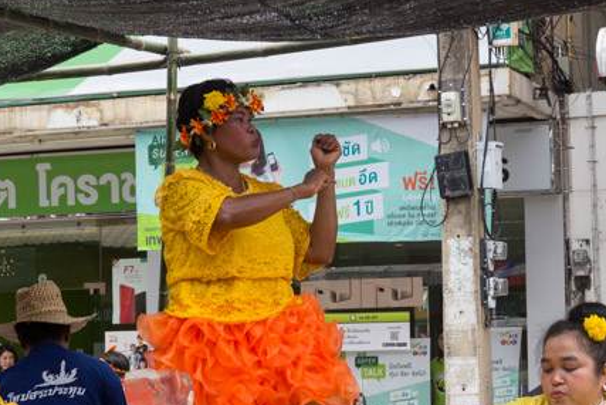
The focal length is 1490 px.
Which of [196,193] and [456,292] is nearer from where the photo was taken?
[196,193]

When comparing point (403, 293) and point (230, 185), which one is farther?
point (403, 293)

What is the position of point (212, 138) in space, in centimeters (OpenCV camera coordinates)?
(-30, -21, 497)

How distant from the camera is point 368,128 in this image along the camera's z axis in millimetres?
12567

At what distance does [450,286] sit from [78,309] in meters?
4.51

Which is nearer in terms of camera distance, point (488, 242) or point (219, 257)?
point (219, 257)

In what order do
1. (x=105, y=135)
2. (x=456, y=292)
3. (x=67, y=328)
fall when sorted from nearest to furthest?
(x=67, y=328) → (x=456, y=292) → (x=105, y=135)

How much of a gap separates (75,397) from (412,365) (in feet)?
25.2

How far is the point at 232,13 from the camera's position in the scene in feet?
17.0

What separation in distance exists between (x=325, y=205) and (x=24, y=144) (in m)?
9.35

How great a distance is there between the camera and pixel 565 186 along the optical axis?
1291cm

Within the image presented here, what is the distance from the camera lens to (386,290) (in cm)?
1323

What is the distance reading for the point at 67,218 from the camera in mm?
14261

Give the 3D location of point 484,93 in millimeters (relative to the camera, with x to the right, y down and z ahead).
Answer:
(1487, -894, 12234)

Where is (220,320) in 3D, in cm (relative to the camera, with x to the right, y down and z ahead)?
(-26, 38, 475)

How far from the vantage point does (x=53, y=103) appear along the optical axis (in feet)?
44.7

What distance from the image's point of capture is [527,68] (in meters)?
12.7

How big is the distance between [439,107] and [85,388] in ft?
20.6

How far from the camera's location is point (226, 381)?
4651 millimetres

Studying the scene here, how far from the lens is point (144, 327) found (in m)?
4.84

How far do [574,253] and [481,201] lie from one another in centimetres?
168

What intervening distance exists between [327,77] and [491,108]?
5.03 ft

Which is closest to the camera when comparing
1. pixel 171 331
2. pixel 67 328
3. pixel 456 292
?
pixel 171 331
